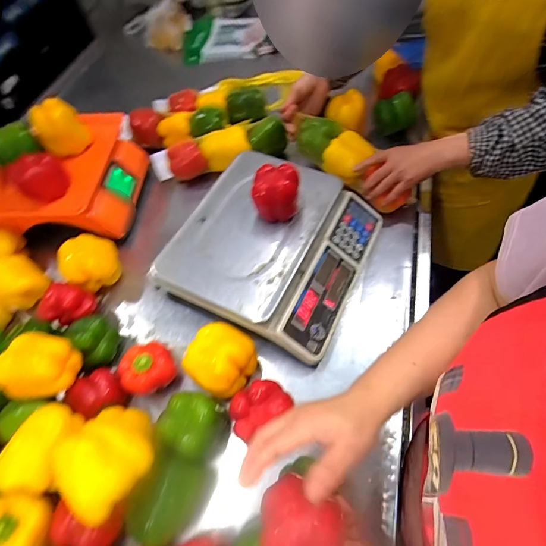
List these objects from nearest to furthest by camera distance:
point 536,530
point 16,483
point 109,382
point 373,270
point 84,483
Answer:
1. point 536,530
2. point 84,483
3. point 16,483
4. point 109,382
5. point 373,270

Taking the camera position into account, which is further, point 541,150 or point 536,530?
point 541,150

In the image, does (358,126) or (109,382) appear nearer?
(109,382)

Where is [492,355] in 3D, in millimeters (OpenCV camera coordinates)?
(163, 61, 252)

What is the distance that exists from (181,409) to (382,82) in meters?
0.89

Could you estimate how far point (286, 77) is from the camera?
87.5 centimetres

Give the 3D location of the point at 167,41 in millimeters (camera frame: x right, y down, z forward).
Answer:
(-291, -639, 940)

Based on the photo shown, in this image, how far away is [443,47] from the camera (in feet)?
2.65

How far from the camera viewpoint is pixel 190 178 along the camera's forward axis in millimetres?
759

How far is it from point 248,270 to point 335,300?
6.16 inches

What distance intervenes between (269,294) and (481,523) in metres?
0.36

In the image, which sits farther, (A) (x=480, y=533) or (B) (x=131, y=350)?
(B) (x=131, y=350)

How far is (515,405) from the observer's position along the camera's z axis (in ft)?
0.71

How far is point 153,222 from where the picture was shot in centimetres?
74.8

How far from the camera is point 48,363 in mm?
464

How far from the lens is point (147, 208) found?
2.471 feet

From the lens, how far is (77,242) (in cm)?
61.3

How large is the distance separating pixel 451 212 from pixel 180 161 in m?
0.69

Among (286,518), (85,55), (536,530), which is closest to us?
(536,530)

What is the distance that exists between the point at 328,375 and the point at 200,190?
49.7 cm

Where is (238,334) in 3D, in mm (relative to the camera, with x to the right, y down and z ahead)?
(-53, 93, 516)

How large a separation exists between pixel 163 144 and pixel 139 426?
24.47 inches

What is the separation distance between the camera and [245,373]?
530 mm
